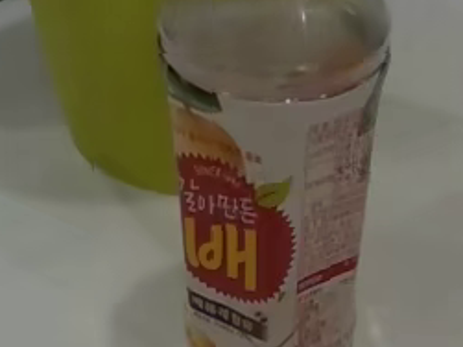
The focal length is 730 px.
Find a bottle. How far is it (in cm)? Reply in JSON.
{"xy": [273, 50], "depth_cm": 18.5}
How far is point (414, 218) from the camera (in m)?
0.37
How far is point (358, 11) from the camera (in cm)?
19.0
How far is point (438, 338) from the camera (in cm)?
31.2
